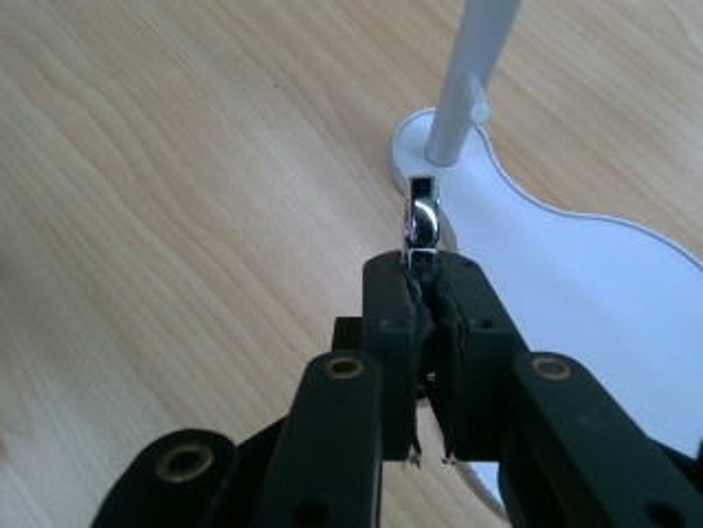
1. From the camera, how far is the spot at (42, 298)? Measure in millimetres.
258 millimetres.
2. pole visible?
Yes.
